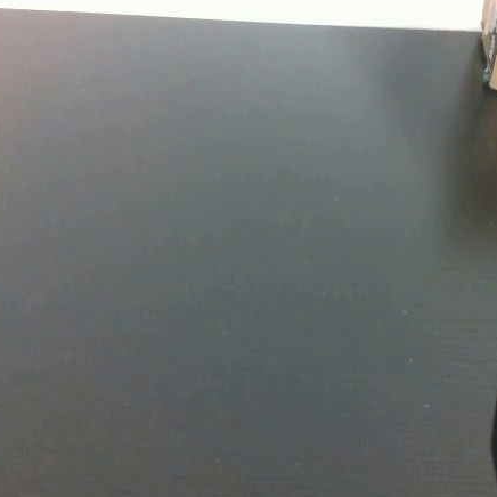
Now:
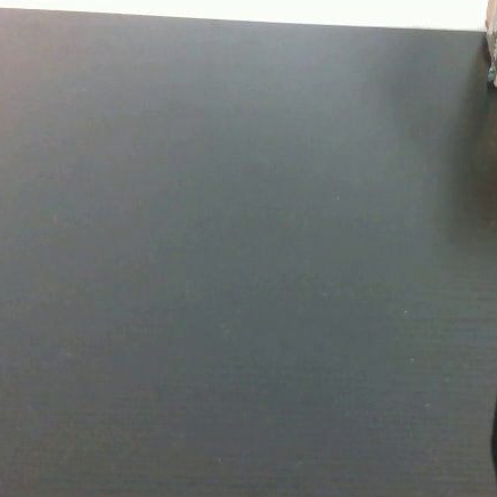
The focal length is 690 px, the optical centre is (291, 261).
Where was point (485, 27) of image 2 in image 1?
[480, 28]
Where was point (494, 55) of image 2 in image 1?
[489, 56]
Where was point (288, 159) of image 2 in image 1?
[286, 159]
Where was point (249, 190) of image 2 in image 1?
[247, 191]
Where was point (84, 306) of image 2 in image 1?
[84, 307]
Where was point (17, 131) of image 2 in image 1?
[14, 132]
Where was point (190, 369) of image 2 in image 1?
[191, 371]
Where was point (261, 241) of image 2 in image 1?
[260, 242]
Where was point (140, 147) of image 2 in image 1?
[138, 148]
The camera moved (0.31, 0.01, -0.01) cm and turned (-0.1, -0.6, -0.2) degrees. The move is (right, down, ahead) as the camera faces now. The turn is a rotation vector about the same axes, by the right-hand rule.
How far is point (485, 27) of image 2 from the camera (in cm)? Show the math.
In image 1: (480, 28)
Lens distortion: small
With the camera's turn undone = (480, 28) rotated by (0.1, 0.6, 0.2) degrees = (489, 27)
Disparity in x = 489 - 485 = 4 px, too small to triangulate
Depth by eye ≈ 58.1 cm
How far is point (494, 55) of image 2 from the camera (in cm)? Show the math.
In image 1: (489, 56)
Lens distortion: small
With the camera's turn undone = (489, 56) rotated by (0.1, 0.6, 0.2) degrees = (498, 55)
Disparity in x = 498 - 494 = 4 px, too small to triangulate
Depth by eye ≈ 51.2 cm
